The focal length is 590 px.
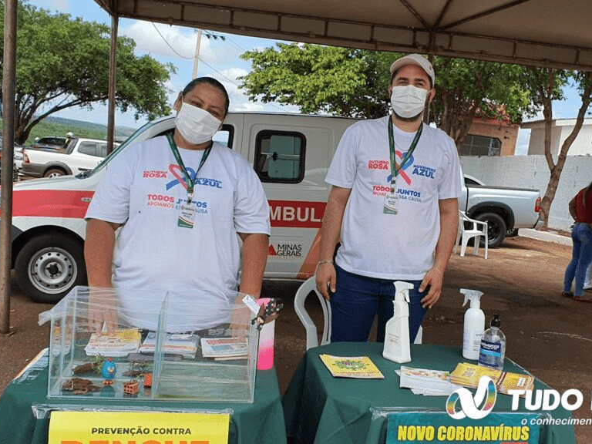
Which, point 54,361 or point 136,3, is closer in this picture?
point 54,361

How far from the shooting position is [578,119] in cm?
1565

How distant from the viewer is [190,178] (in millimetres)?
2348

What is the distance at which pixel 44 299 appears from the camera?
5.96 metres

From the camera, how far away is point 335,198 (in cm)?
284

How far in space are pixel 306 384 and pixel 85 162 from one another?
16.0 meters

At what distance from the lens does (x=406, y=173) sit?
8.83ft

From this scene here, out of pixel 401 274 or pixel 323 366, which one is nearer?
pixel 323 366

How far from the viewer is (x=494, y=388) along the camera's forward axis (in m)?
1.98

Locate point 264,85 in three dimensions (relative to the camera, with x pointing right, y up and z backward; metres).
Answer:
(-1.48, 6.31, -27.17)

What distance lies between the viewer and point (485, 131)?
36.7 m

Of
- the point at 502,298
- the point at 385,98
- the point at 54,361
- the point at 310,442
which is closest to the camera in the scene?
the point at 54,361

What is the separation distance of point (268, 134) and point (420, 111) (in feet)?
11.2

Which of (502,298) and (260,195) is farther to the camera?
(502,298)

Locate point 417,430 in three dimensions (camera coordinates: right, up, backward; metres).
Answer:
(0.38, -0.65, -1.82)

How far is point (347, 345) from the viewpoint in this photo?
2.51 m

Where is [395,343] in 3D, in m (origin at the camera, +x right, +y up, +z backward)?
(0.39, -0.48, -2.32)

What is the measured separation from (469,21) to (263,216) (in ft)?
17.2

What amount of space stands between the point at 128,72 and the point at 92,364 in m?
30.6

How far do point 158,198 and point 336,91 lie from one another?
21327mm

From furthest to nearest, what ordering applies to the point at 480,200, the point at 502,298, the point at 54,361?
1. the point at 480,200
2. the point at 502,298
3. the point at 54,361

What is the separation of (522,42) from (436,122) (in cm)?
1604

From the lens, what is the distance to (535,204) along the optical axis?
13.6 m
